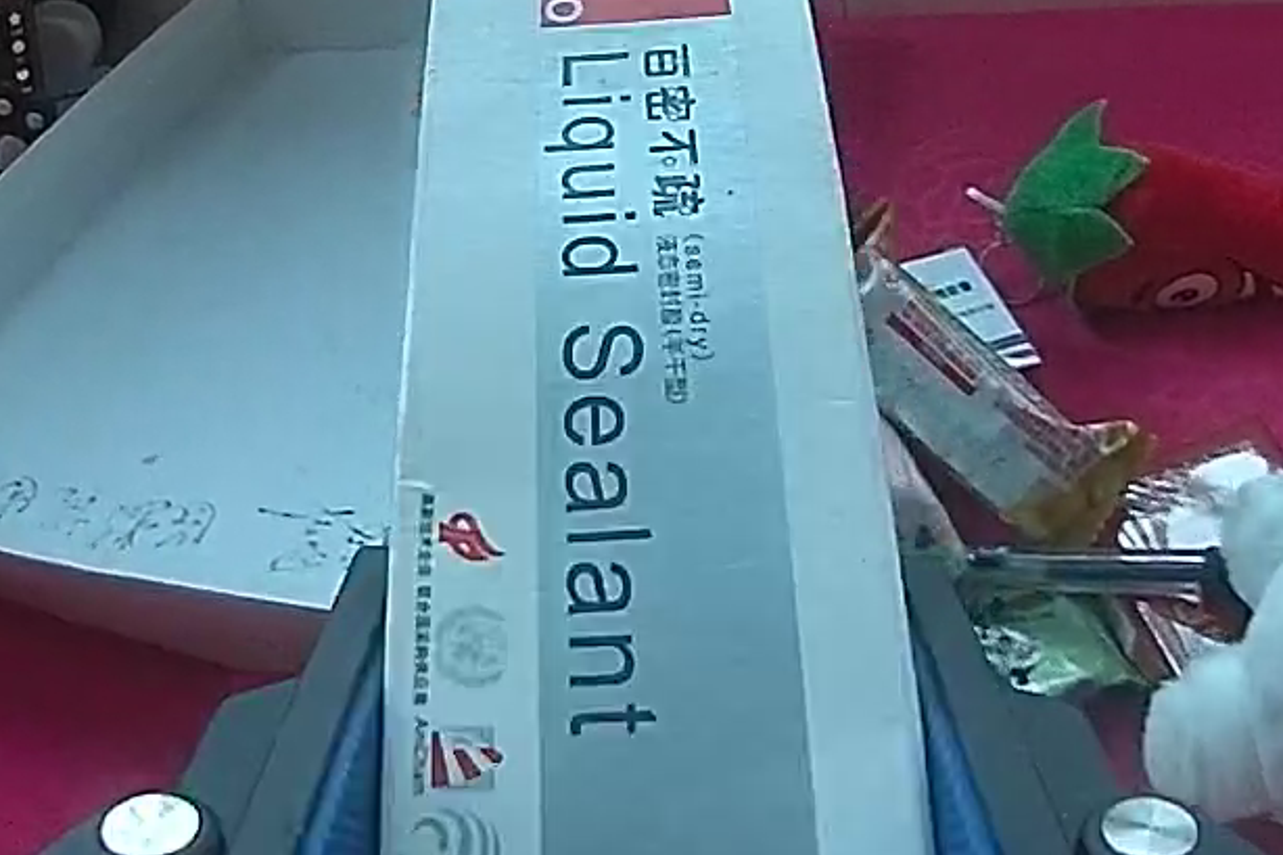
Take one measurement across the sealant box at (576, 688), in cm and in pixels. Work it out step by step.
Physical size ≈ 4.0 cm
Opposite edges: (388, 700), (911, 667)
Apparent size = √((911 - 388)² + (700 - 667)²) = 524 px
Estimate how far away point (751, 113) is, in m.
0.130
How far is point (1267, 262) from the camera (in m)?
0.310
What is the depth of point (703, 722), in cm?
9.2
